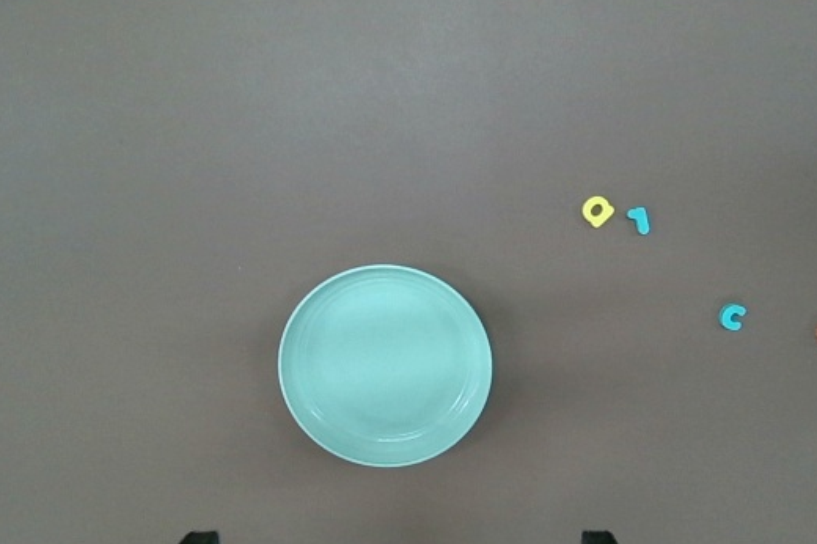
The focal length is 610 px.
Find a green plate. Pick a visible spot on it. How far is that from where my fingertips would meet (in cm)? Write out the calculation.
Where the fingertips would meet: pixel (403, 543), depth ~ 16.4 cm
Green plate: pixel (385, 354), depth ~ 58.1 cm
Forward = object depth - fingertip depth = 58.1 - 16.4 = 41.7 cm
Right of the fingertips ~ -4.3 cm
Down from the fingertips ~ -2.3 cm
Distance = sqrt(forward**2 + right**2 + down**2) = sqrt(41.7**2 + (-4.3)**2 + (-2.3)**2) = 42.0 cm
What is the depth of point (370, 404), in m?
0.592
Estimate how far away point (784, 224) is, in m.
0.564
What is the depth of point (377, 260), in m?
0.563
